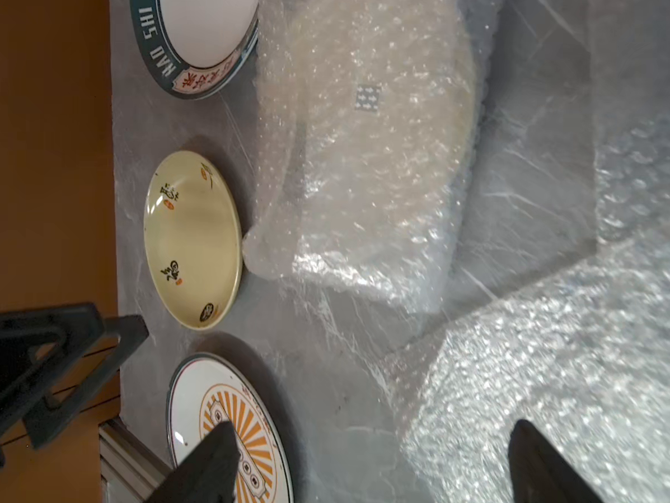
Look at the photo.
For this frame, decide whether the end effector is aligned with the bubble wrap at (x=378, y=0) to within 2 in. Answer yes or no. no
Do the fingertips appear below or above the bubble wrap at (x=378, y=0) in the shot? below
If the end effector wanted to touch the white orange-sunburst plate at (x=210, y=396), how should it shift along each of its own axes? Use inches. left: 6.3, down: 8.4 and forward: 7.7
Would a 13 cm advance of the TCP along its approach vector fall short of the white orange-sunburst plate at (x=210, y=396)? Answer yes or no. yes
